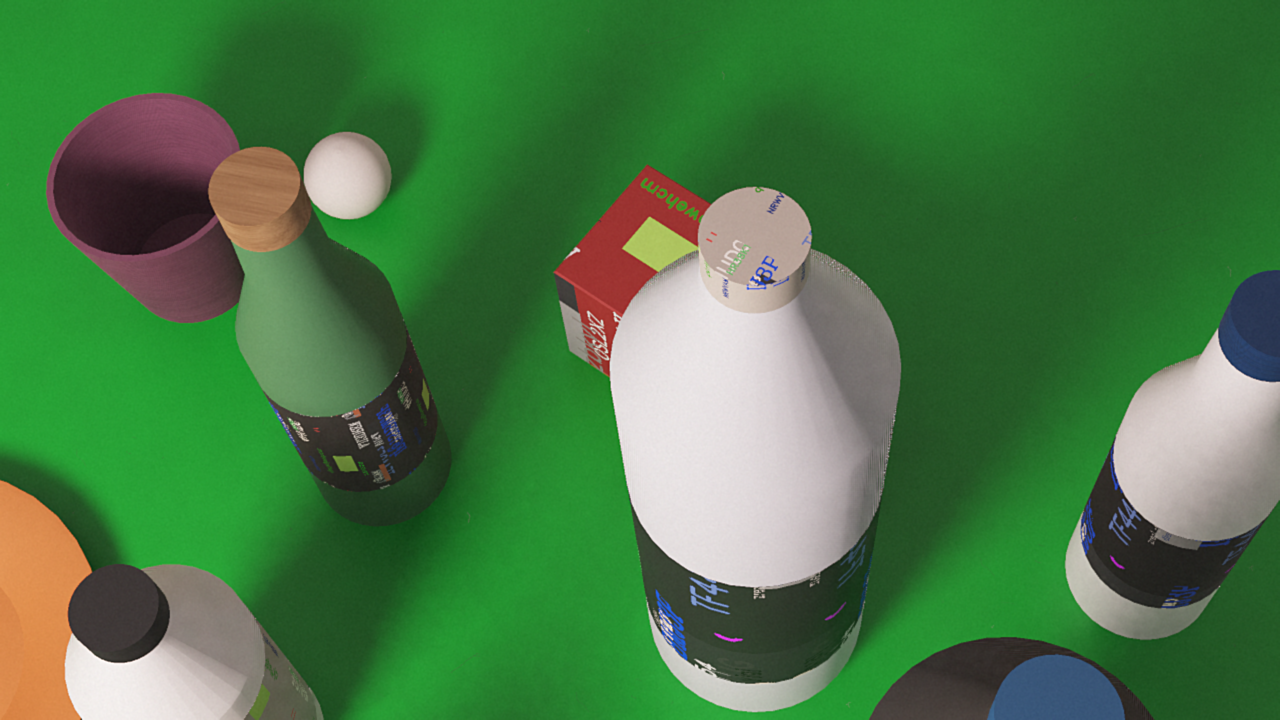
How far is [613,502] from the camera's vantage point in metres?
0.791

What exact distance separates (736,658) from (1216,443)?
19.1cm

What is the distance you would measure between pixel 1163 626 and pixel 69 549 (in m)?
0.453

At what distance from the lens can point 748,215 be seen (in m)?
0.490

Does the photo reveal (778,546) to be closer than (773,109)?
Yes

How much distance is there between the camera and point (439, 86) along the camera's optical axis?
891 mm

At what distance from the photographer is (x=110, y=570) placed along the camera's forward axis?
1.991 ft

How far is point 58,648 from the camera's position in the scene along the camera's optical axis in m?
0.764

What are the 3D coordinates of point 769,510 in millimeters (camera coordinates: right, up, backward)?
(38, -45, -547)

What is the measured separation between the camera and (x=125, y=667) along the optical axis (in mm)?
613

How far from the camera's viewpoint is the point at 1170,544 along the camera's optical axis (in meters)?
0.658

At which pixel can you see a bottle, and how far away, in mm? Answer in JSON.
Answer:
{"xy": [755, 452], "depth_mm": 528}

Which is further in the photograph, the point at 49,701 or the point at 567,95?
the point at 567,95

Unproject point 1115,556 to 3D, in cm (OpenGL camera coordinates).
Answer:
(17.9, -7.4, -69.6)

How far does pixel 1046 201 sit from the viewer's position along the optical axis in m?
0.844

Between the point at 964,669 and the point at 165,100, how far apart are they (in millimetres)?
468

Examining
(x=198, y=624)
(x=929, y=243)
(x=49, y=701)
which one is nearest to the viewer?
(x=198, y=624)

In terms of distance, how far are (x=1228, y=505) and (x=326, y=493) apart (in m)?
0.364
